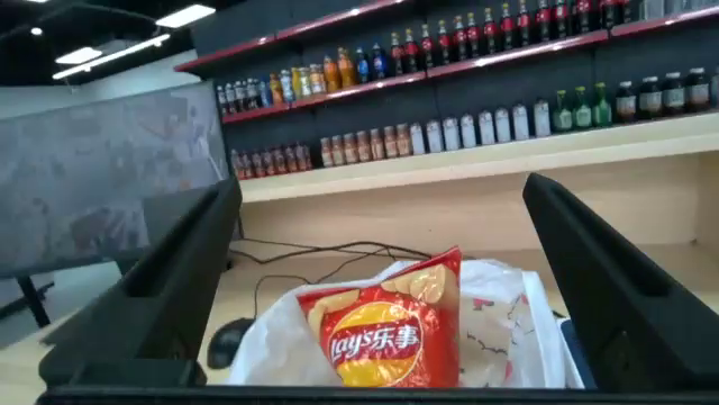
Q1. In this picture, how far from the camera is the spot at (590, 264)?
A1. 8.7 cm.

Q2. Depth reading at the spot at (454, 132)?
A2. 174.2 cm.

Q3. Find out if the spot at (89, 127) is farther than 30 cm from the camera
(yes/no)
A3. Yes.

Q4. Okay, the spot at (507, 209) versus the spot at (676, 104): which one's closer to the camera?
A4. The spot at (507, 209).

